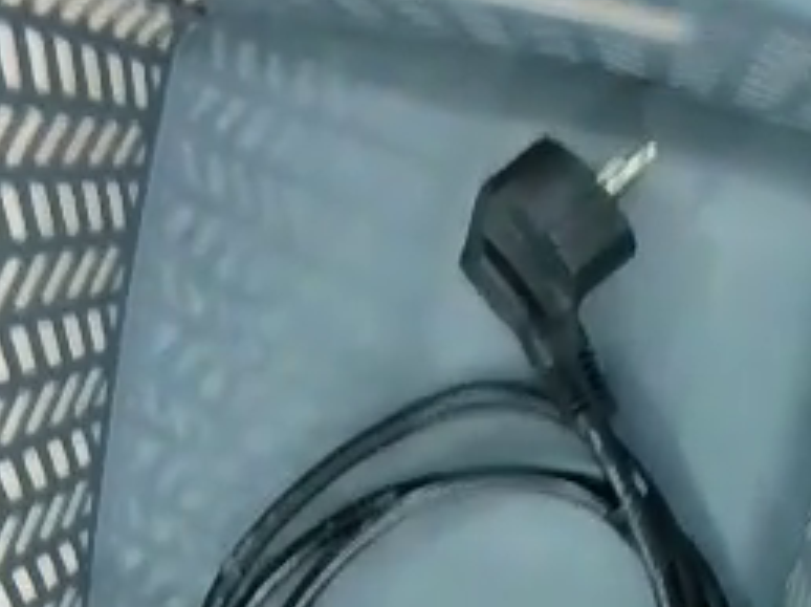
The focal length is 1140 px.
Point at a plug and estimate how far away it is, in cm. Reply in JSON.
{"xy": [551, 234], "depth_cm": 25.7}
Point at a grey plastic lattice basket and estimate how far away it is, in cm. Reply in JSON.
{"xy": [187, 108], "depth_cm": 29.9}
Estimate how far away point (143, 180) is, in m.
0.30
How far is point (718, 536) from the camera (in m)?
0.31
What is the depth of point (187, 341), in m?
0.32
